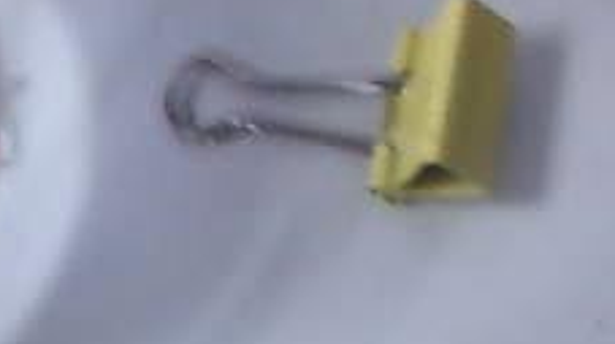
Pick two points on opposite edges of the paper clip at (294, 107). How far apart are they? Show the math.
Actual span ~ 5.0 cm
Endpoints: (166, 116), (507, 93)
Apparent span = sqrt((507 - 166)**2 + (116 - 93)**2) = 342 px
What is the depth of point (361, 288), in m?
0.173
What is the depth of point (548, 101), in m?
0.175
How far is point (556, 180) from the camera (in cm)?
17.2
